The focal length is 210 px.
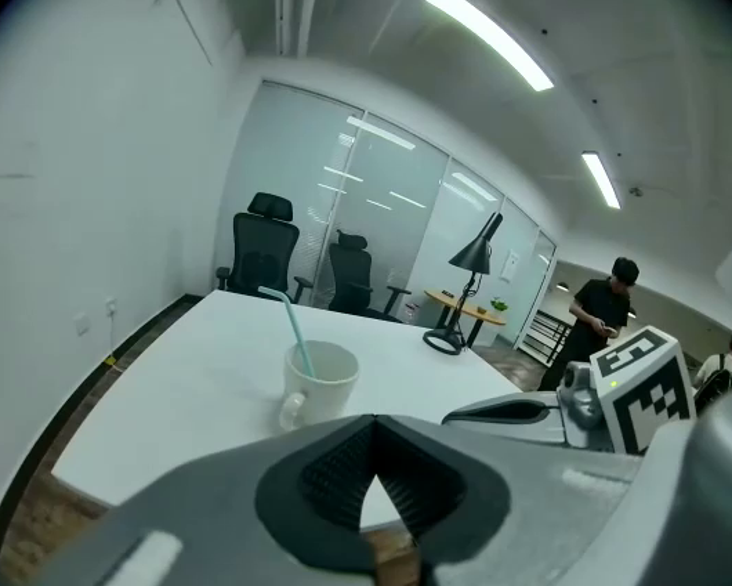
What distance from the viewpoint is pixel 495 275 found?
8.865 feet

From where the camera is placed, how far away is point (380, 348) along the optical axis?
0.510 meters

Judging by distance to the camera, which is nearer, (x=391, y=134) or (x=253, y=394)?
(x=253, y=394)

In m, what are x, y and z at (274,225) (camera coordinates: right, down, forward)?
(-0.703, -0.522, 1.510)

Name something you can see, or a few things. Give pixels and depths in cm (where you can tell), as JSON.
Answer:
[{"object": "person", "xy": [604, 308]}, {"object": "straw", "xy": [294, 325]}, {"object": "mug", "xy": [318, 382], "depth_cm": 20.8}]

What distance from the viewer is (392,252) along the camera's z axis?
7.385ft

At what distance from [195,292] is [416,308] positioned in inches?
95.79

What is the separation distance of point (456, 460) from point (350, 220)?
85.22 inches

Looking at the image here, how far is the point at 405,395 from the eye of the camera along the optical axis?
355mm

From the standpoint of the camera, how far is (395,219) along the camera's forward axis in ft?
7.101

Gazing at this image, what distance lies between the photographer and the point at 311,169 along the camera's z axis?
1.841 metres

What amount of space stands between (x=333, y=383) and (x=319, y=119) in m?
2.373

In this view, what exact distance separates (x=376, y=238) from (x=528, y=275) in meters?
2.772

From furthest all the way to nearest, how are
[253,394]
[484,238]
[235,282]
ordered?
[235,282] > [484,238] > [253,394]

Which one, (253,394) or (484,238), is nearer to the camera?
(253,394)

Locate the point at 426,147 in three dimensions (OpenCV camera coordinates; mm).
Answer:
(645, -1610, 2012)

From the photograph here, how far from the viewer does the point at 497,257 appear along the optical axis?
8.651ft

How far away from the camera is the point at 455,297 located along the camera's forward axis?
230.6 centimetres
